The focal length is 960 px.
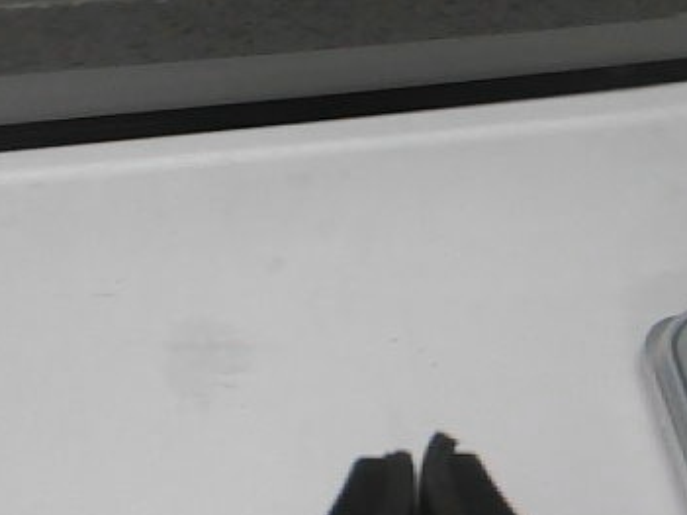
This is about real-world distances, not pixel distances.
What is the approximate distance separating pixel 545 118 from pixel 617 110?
0.04 meters

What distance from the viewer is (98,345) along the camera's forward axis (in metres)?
0.44

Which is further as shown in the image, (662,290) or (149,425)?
(662,290)

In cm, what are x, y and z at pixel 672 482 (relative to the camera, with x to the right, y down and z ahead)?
(14.2, 9.7, 40.4)

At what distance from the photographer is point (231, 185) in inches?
19.43

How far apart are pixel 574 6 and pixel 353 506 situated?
1.307 feet

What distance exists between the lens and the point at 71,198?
489 millimetres

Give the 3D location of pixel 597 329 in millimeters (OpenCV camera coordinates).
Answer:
(120, 34, 446)

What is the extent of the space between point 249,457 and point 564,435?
5.45 inches

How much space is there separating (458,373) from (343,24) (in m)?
0.17

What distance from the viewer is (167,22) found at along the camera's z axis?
0.44 meters

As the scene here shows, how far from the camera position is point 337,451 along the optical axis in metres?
0.41

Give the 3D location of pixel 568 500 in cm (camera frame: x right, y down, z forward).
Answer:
(9.6, 10.3, 40.0)

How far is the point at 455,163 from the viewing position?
1.645ft

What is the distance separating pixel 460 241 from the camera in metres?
0.47

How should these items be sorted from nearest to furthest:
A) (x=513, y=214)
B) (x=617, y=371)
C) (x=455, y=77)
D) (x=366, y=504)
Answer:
(x=366, y=504) < (x=617, y=371) < (x=513, y=214) < (x=455, y=77)

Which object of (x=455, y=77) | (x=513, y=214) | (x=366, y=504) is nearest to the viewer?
(x=366, y=504)

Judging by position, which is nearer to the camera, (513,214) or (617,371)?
(617,371)

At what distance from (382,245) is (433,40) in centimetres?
10.8

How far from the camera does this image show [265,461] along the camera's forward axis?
0.41 meters

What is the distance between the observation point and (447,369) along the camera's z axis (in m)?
0.44

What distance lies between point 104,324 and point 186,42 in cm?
13.4

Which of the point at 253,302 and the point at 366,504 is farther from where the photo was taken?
the point at 253,302
